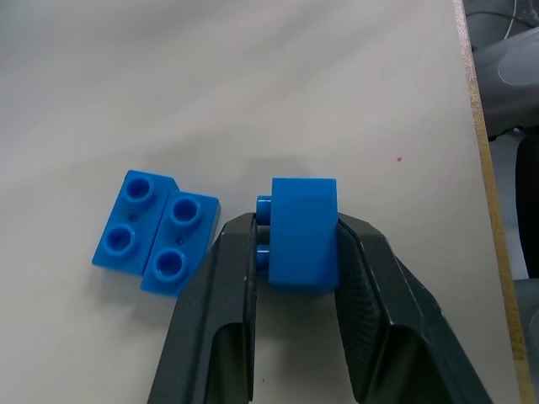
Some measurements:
**Question:** Give your best guess for how wide the blue block at pixel [303, 233] is. [centimetres] Roughly is fine.
**Answer:** 2 cm.

**Question:** The blue block at pixel [303, 233] — depth?
A: 5 cm B: 9 cm
**Answer:** B

**Question:** How far does the blue block at pixel [303, 233] extend at its longest?
A: 3 cm B: 11 cm C: 6 cm
**Answer:** A

